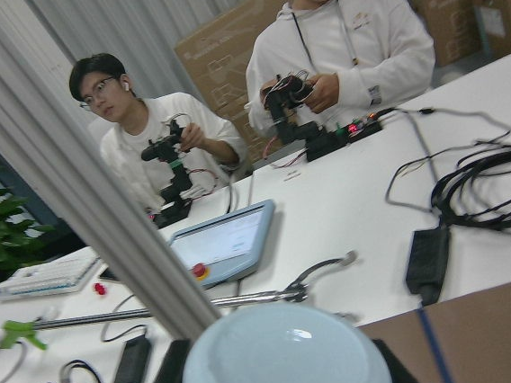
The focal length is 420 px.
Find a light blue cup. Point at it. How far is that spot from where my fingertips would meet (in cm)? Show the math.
Where the fingertips would meet: at (277, 362), depth ≈ 16.0 cm
Light blue cup: at (274, 363), depth ≈ 11.9 cm
Ahead = object depth - fingertip depth = 11.9 - 16.0 = -4.1 cm
Right of the fingertips ≈ -0.3 cm
Down from the fingertips ≈ -1.5 cm
Straight-line distance = √(ahead² + right² + down²) = √((-4.1)² + (-0.3)² + (-1.5)²) = 4.4 cm
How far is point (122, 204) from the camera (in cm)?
40.6
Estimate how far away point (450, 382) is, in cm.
40.4
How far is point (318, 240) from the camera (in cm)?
79.4
